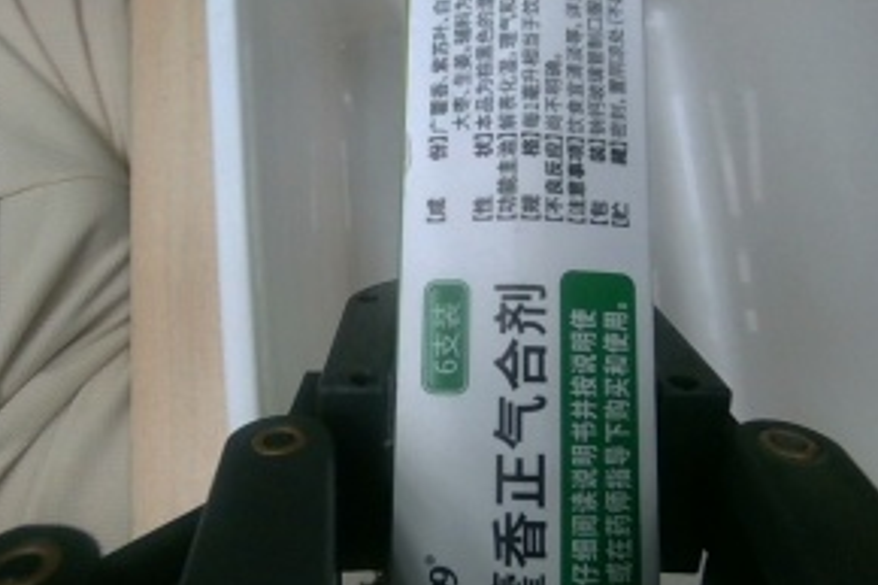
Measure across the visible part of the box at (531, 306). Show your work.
Physical span ~ 2.8 cm
Endpoints: (401, 306), (652, 306)
Span in pixels = 652 - 401 = 251 px
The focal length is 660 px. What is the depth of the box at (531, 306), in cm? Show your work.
Depth = focal length * physical span / span in pixels = 660 * 2.8 / 251 = 7.4 cm
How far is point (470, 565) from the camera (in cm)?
7.0
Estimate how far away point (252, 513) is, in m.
0.062
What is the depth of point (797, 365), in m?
0.275
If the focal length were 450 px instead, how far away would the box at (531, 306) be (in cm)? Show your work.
Depth = focal length * physical span / span in pixels = 450 * 2.8 / 251 = 5.0 cm
